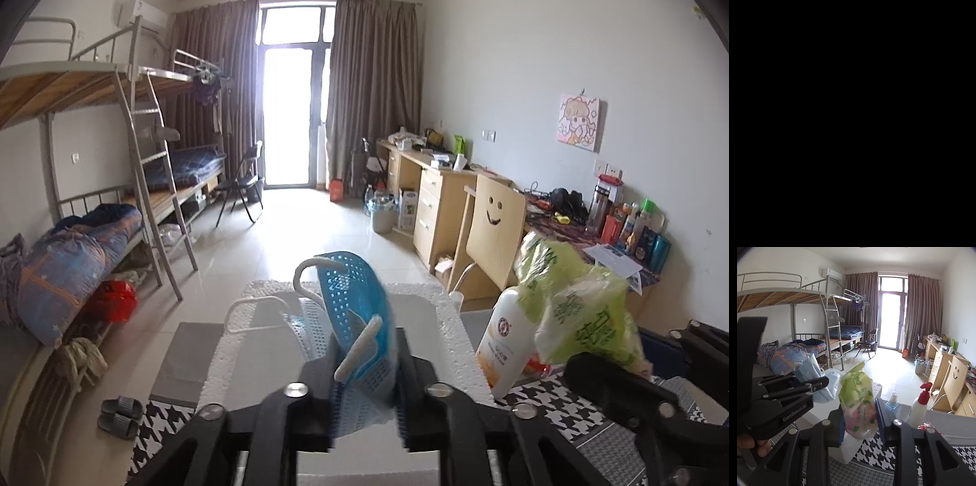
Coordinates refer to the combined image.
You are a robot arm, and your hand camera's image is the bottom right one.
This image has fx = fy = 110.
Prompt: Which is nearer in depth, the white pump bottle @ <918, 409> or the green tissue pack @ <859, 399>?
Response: The green tissue pack.

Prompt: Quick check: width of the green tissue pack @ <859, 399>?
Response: About 3 centimeters.

